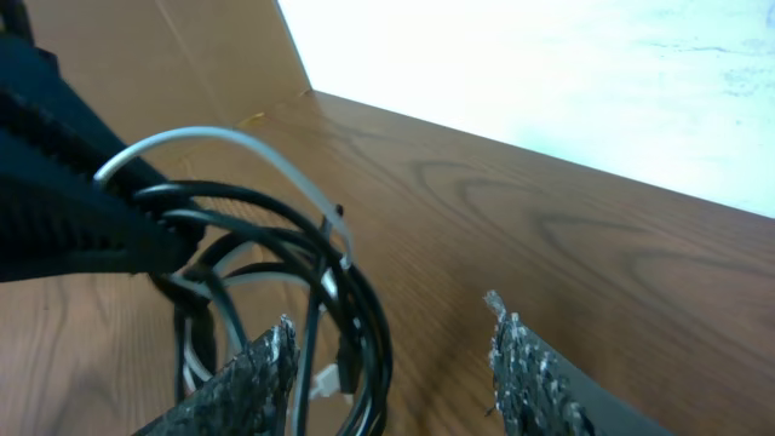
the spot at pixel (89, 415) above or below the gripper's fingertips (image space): below
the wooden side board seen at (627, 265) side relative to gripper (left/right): right
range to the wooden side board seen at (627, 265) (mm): 337
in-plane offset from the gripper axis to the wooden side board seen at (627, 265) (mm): 209 right; 108 down
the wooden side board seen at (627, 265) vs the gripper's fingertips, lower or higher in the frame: higher
